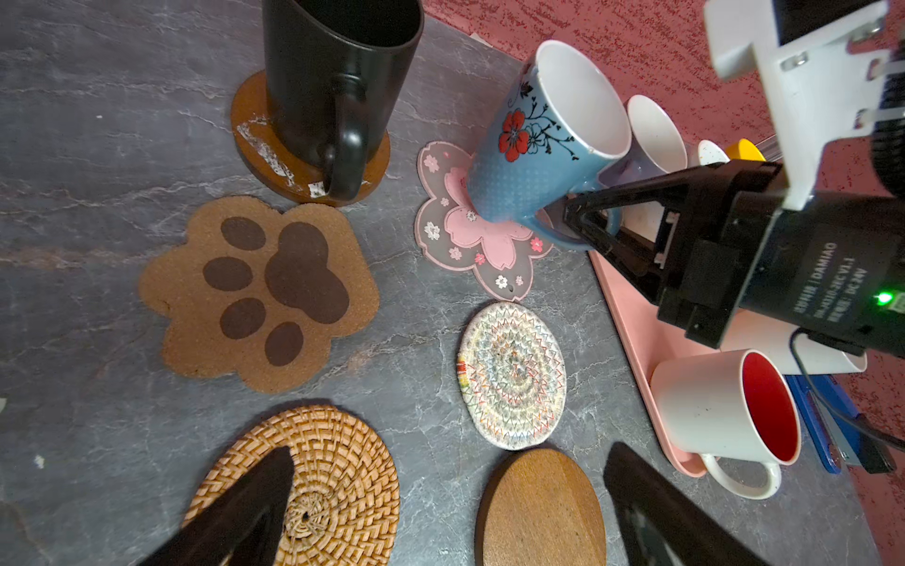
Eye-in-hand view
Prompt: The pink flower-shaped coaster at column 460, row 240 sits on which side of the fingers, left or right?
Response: Right

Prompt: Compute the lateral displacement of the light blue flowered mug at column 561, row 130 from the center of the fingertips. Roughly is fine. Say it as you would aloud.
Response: Sixty-four millimetres right

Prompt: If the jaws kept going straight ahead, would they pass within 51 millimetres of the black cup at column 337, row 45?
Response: No

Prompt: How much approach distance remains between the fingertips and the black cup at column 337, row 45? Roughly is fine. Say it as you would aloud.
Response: One hundred nineteen millimetres

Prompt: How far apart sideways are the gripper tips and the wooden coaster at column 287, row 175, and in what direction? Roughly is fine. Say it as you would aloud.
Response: One hundred seven millimetres left

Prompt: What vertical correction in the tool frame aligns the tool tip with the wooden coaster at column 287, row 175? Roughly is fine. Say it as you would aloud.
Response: Fifty millimetres up

